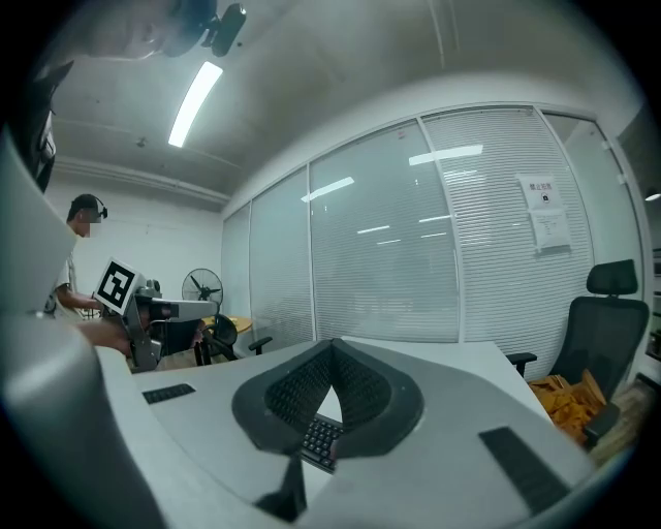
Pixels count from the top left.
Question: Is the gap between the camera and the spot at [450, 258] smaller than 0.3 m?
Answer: No.

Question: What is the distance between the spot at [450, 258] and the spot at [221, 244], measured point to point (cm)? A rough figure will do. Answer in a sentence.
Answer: Measured point to point, the spot at [450, 258] and the spot at [221, 244] are 308 cm apart.

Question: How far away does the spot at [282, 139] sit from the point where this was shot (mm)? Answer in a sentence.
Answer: The distance between the lens and the spot at [282, 139] is 1594 mm.

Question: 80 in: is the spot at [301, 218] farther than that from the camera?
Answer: No.

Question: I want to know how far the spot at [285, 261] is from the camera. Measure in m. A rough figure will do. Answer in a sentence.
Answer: The spot at [285, 261] appears at a camera distance of 1.44 m.

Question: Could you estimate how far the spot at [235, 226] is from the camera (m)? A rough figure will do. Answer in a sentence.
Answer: In camera coordinates, the spot at [235, 226] has a depth of 2.08 m.

